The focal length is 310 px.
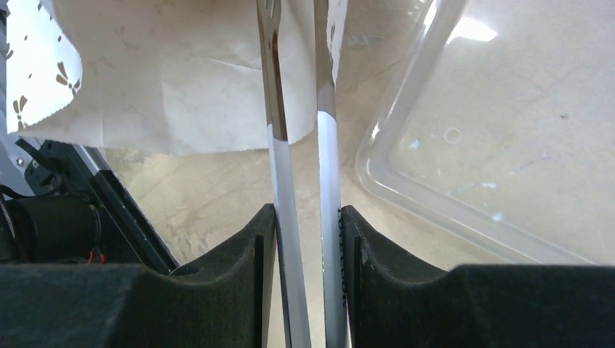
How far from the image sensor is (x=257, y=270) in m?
0.096

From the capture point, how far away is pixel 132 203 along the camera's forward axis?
0.311m

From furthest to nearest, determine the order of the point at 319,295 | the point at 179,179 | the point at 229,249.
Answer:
the point at 179,179
the point at 319,295
the point at 229,249

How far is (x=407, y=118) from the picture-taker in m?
0.219

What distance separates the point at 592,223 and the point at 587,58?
0.325 feet

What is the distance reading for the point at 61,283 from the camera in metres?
0.033

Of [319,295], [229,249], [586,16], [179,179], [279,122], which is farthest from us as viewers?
[179,179]

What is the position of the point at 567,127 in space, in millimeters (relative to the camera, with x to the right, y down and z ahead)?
(155, -31, 189)

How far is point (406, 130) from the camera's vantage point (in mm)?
220

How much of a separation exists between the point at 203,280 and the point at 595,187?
0.748ft

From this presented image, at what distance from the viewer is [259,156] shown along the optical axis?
0.847 ft

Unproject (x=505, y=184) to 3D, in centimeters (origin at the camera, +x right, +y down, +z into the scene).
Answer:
(12.5, 0.4, 20.1)

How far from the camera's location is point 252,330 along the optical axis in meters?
0.087

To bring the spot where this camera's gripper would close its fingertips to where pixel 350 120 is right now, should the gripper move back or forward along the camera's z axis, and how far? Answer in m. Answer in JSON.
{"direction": "forward", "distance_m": 0.083}

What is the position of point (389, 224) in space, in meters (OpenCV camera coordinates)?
(0.055, 0.033, 0.227)

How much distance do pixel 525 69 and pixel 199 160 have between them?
25.5cm

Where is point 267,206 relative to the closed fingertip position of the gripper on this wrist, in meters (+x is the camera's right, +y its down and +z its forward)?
(-0.019, -0.003, -0.009)

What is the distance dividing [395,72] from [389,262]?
174 millimetres

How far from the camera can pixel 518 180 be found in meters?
0.198

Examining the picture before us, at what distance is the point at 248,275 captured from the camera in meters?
0.082

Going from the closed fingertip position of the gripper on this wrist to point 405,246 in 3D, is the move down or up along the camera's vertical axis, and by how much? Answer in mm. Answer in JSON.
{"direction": "down", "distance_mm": 33}

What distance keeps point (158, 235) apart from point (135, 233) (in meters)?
0.025

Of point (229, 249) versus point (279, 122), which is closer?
point (229, 249)

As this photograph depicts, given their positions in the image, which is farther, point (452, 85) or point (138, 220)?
point (138, 220)

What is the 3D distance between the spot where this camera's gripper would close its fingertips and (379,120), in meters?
0.107

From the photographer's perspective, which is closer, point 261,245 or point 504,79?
point 261,245

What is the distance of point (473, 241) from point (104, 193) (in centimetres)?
33.4
